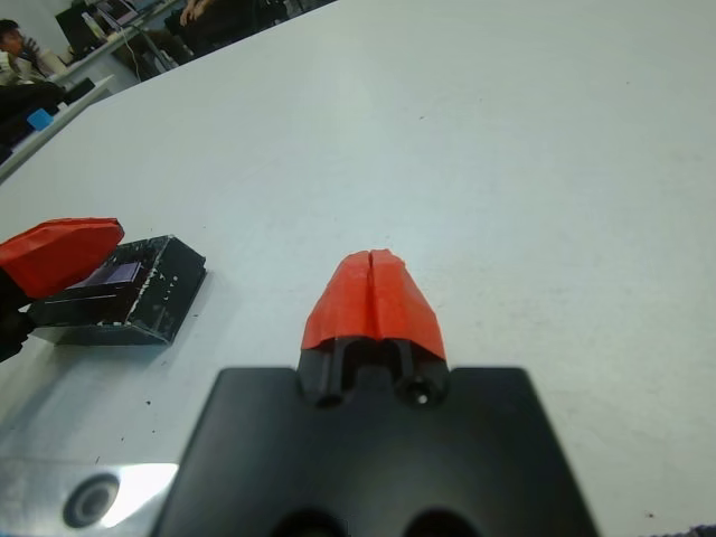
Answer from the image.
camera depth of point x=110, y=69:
2500 mm
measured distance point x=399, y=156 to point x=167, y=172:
261 mm
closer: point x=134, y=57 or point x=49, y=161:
Point x=49, y=161
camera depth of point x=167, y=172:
340 mm
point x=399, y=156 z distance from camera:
214 mm
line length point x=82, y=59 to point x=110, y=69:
359 mm
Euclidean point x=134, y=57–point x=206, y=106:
3163 mm
